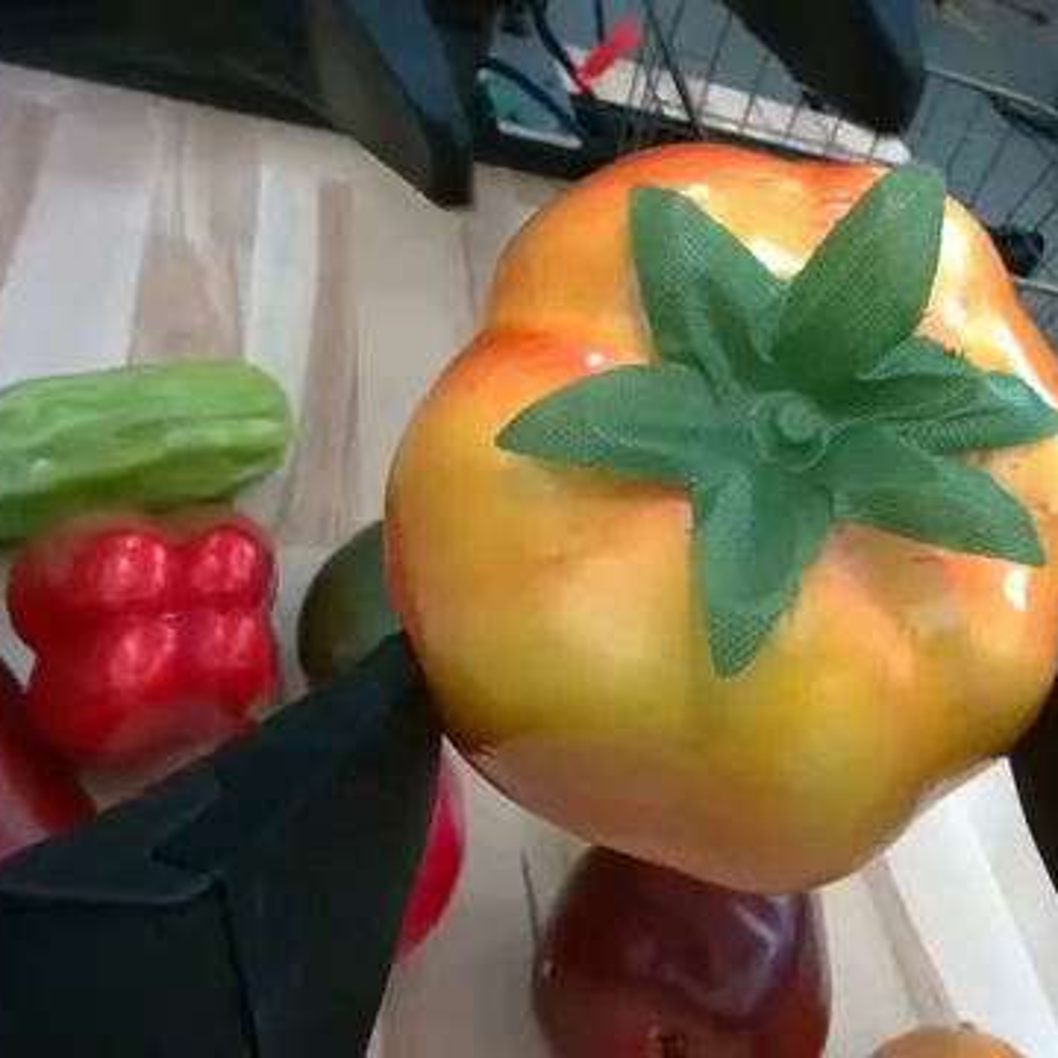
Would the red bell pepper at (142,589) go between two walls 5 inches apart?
yes
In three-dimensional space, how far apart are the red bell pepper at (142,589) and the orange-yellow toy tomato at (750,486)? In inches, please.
7.6 inches
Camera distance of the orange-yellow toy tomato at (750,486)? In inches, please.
3.2 inches
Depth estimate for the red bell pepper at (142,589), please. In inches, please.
8.8 inches
